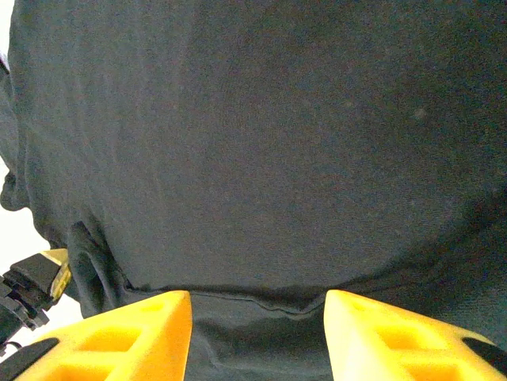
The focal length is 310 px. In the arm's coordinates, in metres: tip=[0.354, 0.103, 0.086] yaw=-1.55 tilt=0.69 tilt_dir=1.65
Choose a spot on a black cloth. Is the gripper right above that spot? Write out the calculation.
Black cloth: at (256, 156)
Going straight down, the gripper lands at: (352, 211)
Error right in the picture ≈ -0.054 m
Error up in the picture ≈ 0.013 m
Picture right, in the arm's axes = (cos(yaw), sin(yaw)) = (cos(-1.55), sin(-1.55)) = (0.021, -1.000)
Picture up, in the arm's axes = (-sin(yaw), cos(yaw)) = (1.000, 0.021)
Move = error right × picture right + error up × picture up = -0.054 × (0.021, -1.000) + 0.013 × (1.000, 0.021) = (0.012, 0.054) m
New position = tip + move = (0.354, 0.103) + (0.012, 0.054) = (0.366, 0.157) m
Length of the move = √(0.012² + 0.054²) = 0.055 m
Lined up (within 0.02 m)? 0.055 ≥ 0.02, so no
